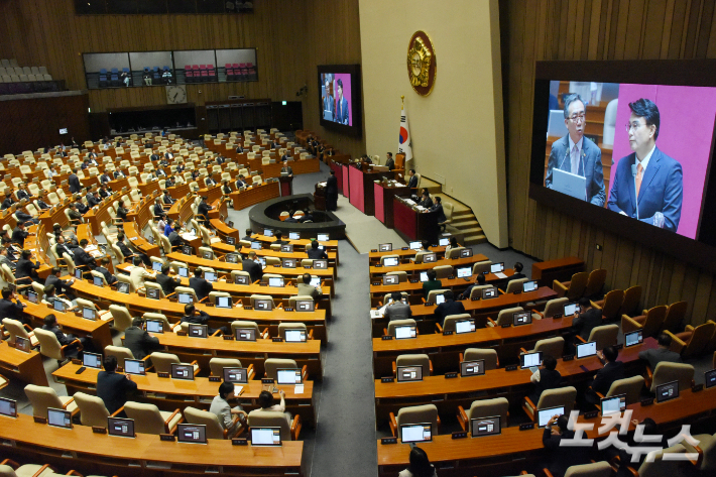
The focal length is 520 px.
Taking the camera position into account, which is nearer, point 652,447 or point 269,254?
point 652,447

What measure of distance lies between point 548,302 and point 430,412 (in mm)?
3323

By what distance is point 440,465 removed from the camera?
4.68m

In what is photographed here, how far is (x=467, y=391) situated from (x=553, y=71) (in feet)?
22.1

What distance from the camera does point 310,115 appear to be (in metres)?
27.6

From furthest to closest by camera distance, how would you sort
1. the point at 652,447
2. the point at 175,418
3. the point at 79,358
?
1. the point at 79,358
2. the point at 175,418
3. the point at 652,447

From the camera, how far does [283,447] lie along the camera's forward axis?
15.7 feet

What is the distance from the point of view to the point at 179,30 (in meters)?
26.8

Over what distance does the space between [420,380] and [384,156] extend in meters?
13.4

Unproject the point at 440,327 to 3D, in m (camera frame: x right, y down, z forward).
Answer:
(1.16, 1.26, 7.33)

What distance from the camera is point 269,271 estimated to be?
385 inches

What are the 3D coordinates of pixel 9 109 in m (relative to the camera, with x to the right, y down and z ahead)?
(-14.96, -5.54, 22.22)

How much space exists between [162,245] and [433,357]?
7520 mm

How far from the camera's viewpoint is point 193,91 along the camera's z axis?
27531 millimetres

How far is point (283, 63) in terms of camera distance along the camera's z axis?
94.4ft

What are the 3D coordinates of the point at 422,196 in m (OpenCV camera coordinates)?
(1.60, -1.06, 12.93)

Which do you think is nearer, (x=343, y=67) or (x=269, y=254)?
(x=269, y=254)

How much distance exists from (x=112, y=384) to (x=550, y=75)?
8916mm

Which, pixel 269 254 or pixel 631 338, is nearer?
pixel 631 338

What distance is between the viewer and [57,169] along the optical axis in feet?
62.3

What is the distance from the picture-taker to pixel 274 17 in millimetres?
28125

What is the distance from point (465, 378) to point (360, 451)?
1.42 m

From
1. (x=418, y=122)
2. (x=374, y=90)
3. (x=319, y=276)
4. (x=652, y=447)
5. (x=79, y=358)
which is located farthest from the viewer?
(x=374, y=90)
